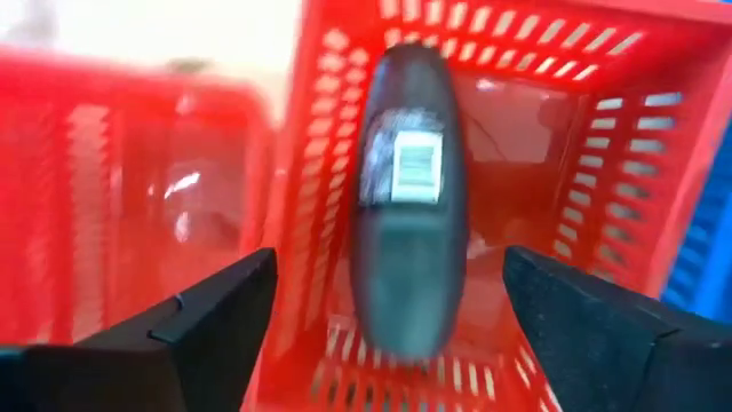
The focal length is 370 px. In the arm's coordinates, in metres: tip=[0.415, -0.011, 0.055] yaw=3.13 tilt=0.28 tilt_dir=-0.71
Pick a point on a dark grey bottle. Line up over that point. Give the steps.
Dark grey bottle: pixel (407, 229)
Spot straight below the gripper: (406, 249)
Offset right in the image ≈ 0.000 m
Offset up in the image ≈ 0.006 m
Image right, in the arm's axes = (cos(yaw), sin(yaw)) = (cos(3.13), sin(3.13)) = (-1.000, 0.012)
Image up, in the arm's axes = (-sin(yaw), cos(yaw)) = (-0.012, -1.000)
Move = offset right × image right + offset up × image up = 0.000 × (-1.000, 0.012) + 0.006 × (-0.012, -1.000) = (0.000, -0.006) m
New position = tip + move = (0.415, -0.011) + (0.000, -0.006) = (0.415, -0.017) m
Distance to move = √(0.000² + (-0.006)²) = 0.006 m
Lined up before the move (within 0.02 m)? 0.006 < 0.02, so yes
